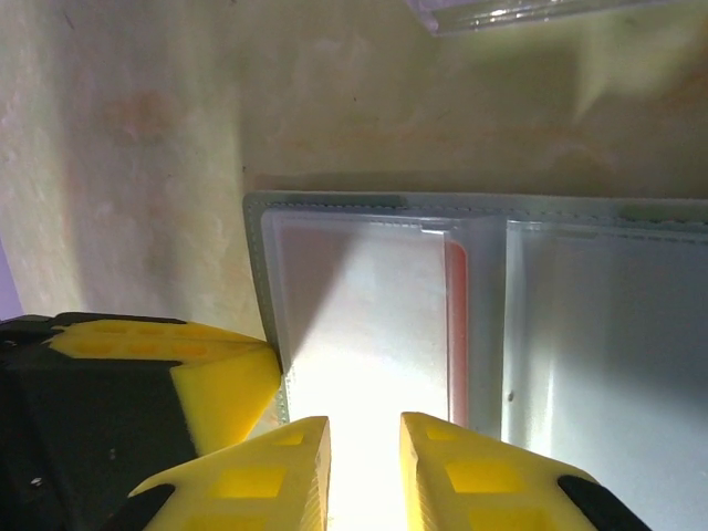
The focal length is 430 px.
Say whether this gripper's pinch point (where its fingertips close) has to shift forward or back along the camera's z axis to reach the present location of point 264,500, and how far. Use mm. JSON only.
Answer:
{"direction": "back", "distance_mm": 33}

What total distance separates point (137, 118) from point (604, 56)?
0.172 meters

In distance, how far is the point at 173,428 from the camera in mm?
111

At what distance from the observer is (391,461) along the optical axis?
0.127 m

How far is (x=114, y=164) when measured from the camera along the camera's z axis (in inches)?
8.01

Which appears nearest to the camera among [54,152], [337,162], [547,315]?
[547,315]

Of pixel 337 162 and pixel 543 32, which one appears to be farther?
pixel 337 162

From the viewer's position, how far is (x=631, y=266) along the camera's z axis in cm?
7.5

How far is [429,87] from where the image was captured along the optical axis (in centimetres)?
9.0

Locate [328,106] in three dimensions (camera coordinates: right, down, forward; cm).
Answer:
(-0.7, -4.1, 10.9)

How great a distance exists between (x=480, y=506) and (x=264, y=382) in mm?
92

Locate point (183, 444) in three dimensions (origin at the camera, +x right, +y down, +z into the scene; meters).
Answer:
(-0.046, 0.047, 0.112)

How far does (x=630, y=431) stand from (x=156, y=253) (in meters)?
0.191

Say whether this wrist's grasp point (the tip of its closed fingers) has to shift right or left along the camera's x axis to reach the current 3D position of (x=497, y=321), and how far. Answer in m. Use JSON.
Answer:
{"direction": "right", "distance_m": 0.028}

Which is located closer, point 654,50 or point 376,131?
point 654,50

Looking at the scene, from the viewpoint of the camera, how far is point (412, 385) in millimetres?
112

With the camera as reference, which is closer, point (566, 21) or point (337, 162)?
point (566, 21)

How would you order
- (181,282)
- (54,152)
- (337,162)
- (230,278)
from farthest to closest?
(54,152)
(181,282)
(230,278)
(337,162)

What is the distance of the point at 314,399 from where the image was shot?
0.460ft

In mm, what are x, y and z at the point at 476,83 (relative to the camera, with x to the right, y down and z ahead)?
(23, -36, 84)

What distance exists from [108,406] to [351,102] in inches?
3.74

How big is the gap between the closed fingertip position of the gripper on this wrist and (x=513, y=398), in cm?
3.4

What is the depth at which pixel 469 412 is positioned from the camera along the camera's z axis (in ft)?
0.333

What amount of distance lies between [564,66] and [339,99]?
5.3 centimetres

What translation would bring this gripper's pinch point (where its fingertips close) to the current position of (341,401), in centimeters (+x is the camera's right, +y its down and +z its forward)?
(-0.7, 0.5, 3.9)

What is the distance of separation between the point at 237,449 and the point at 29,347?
0.078m

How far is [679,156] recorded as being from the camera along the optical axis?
0.066 meters
